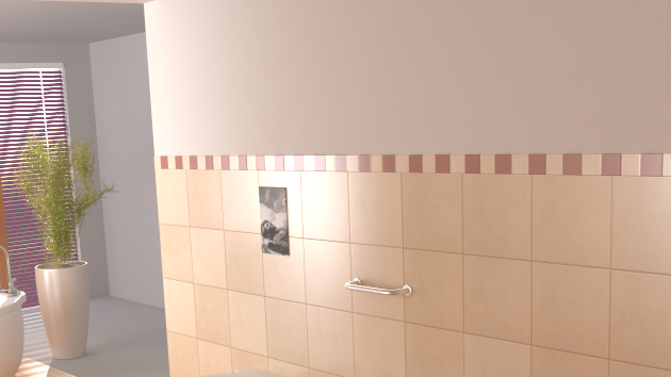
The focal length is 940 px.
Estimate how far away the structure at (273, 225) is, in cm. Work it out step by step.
Edges: (272, 187), (276, 254)
Physical size ≈ 27.7 cm
Size in the image = sqrt((276 - 272)^2 + (254 - 187)^2) = 67 px
Depth = focal length * physical size / size in the image = 940 * 27.7 / 67 = 388.6 cm
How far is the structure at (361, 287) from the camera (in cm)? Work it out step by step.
Edges: (346, 283), (411, 291)
Physical size ≈ 23.9 cm
Size in the image = sqrt((411 - 346)^2 + (291 - 283)^2) = 65 px
Depth = focal length * physical size / size in the image = 940 * 23.9 / 65 = 345.6 cm
